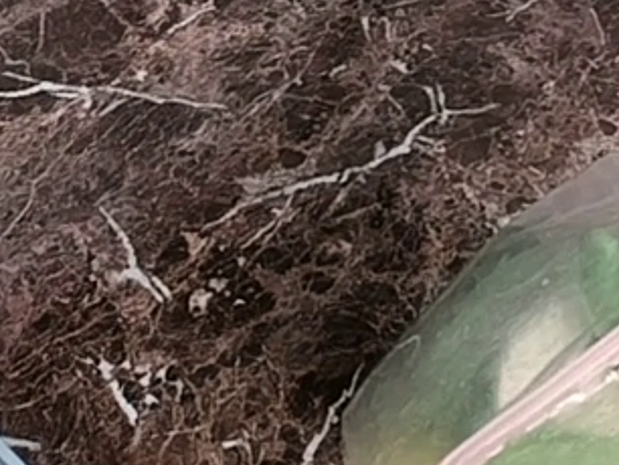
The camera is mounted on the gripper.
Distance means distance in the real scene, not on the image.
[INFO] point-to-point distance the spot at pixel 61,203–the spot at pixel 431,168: 24 cm
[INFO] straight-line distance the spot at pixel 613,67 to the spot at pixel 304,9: 26 cm
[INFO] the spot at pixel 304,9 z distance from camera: 50 cm
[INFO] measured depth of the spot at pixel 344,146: 45 cm
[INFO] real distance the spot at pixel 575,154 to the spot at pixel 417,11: 16 cm
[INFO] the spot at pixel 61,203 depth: 40 cm
